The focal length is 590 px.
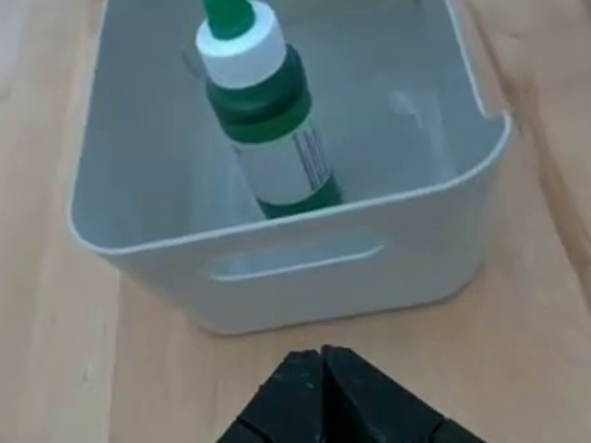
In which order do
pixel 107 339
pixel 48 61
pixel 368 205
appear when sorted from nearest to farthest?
pixel 368 205 < pixel 107 339 < pixel 48 61

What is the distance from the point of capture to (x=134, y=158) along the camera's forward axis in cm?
24.4

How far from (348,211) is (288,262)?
63 millimetres

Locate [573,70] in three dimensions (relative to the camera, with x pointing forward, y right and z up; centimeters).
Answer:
(27.5, 12.3, 6.7)

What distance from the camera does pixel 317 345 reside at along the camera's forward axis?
0.760ft

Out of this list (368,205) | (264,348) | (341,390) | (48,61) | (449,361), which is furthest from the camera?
(48,61)

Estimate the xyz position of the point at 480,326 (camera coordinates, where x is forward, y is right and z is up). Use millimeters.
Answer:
(219, 67, -39)

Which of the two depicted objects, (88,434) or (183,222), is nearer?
(88,434)

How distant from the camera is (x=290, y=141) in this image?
21.1 cm

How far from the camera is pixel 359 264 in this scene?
0.198 meters

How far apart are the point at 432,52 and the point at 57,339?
0.227m

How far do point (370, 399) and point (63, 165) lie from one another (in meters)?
0.295

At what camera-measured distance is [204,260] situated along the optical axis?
0.190m

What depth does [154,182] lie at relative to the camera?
255 millimetres

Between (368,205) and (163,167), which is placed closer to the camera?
(368,205)

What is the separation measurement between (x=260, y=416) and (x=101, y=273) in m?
0.225

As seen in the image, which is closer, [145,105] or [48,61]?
[145,105]

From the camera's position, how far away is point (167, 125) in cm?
28.3

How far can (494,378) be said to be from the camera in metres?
0.208

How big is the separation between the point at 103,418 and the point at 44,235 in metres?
0.114

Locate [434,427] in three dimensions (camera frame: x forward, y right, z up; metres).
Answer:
(0.073, 0.017, -0.025)

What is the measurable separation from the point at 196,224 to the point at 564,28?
195mm

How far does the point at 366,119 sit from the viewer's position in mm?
290
